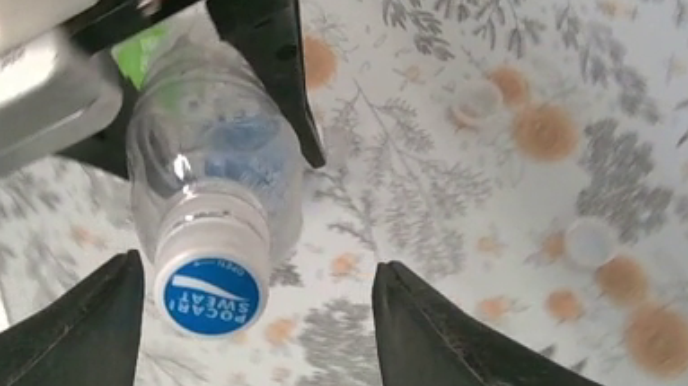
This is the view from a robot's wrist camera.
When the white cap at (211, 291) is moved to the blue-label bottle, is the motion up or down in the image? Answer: up
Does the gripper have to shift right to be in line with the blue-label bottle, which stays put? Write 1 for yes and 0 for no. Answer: 0
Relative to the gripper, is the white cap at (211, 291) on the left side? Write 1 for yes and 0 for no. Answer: 1
